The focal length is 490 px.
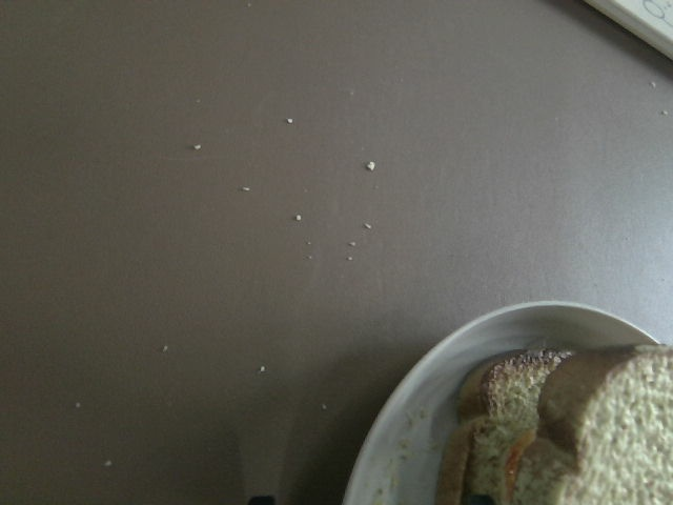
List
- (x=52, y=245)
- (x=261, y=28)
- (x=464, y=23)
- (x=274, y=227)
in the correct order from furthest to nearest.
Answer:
(x=464, y=23) > (x=261, y=28) > (x=274, y=227) > (x=52, y=245)

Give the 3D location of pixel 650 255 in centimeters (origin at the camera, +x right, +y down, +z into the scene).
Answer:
(17.3, 0.0, 26.9)

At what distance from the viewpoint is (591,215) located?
0.261 m

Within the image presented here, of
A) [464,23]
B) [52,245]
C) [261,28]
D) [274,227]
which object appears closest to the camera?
[52,245]

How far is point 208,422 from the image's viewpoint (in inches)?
6.63

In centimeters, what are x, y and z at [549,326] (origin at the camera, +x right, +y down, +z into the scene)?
(9.2, 3.1, 21.1)

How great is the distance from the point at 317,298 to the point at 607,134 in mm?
206

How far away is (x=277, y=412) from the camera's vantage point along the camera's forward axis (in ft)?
0.581

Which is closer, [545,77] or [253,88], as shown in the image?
[253,88]

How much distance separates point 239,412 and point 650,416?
129 millimetres

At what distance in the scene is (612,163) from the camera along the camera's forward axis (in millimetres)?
278

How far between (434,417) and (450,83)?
164 mm

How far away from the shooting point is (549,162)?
0.260 meters

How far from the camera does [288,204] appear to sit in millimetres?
201

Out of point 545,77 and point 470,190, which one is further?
point 545,77

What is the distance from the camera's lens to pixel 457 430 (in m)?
0.183

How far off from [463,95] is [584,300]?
12.0 centimetres

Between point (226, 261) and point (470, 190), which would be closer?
point (226, 261)

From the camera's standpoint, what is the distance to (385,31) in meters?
0.245

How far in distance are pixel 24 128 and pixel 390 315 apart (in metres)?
0.153

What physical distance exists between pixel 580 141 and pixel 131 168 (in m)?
0.234

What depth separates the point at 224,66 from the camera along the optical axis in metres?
0.207

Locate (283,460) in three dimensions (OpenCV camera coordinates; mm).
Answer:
(-19, 73, 173)
